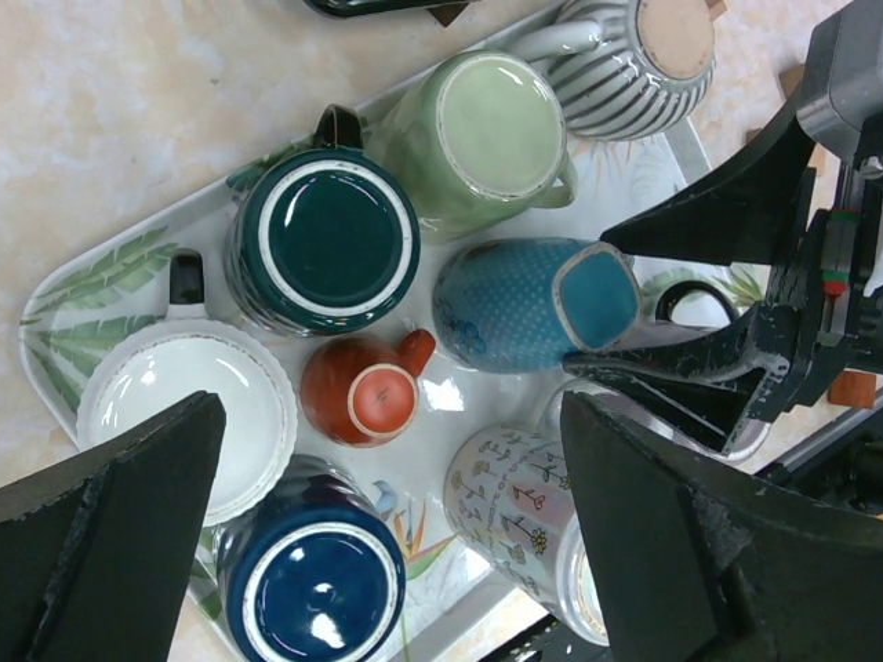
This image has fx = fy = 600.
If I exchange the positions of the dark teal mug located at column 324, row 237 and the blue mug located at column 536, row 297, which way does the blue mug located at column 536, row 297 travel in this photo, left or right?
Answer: left
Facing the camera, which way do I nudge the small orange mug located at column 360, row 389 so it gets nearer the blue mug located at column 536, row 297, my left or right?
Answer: left
